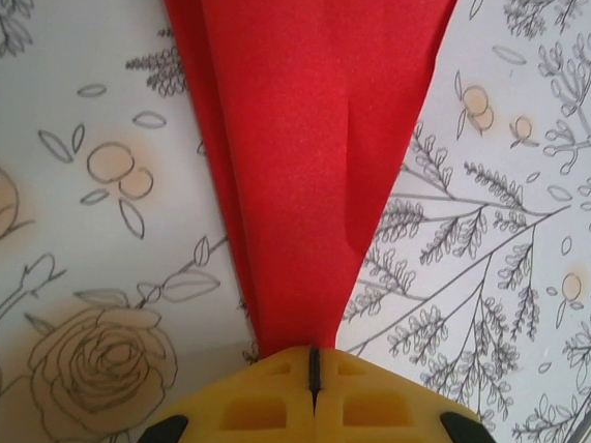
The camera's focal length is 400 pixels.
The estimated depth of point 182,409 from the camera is 66 millimetres.
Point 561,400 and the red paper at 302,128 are 120 millimetres apart.
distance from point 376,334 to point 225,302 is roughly 40 millimetres
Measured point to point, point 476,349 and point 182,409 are 86 millimetres apart.
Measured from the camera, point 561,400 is 126 millimetres away.
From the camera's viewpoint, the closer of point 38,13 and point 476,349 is point 38,13.
